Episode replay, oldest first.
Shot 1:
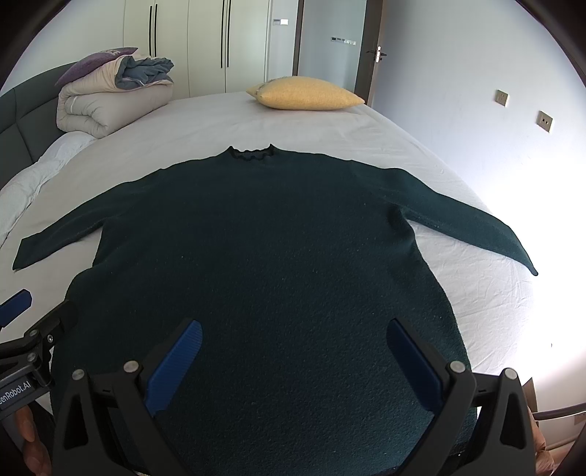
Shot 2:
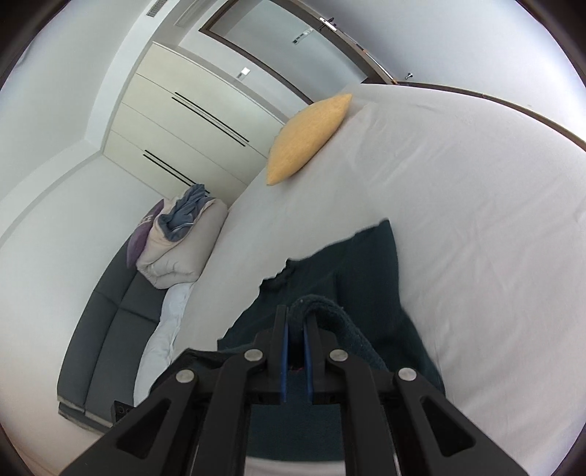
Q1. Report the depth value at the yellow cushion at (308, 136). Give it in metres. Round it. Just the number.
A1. 0.70

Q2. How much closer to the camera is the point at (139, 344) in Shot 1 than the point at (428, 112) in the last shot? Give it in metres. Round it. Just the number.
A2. 0.18

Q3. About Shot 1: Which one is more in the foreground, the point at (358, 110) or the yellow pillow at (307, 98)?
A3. yellow pillow at (307, 98)

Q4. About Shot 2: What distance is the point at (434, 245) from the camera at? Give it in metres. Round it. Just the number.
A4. 0.23

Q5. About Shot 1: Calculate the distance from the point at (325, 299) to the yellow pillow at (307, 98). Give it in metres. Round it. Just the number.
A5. 0.74

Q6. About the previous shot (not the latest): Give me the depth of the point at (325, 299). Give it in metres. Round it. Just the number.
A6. 0.20

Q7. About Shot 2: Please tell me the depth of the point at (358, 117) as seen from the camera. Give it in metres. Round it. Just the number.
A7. 0.63

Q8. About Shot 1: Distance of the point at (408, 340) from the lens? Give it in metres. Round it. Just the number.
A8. 0.09

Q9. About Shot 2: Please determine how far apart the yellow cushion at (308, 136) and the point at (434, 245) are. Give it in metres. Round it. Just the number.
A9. 0.62

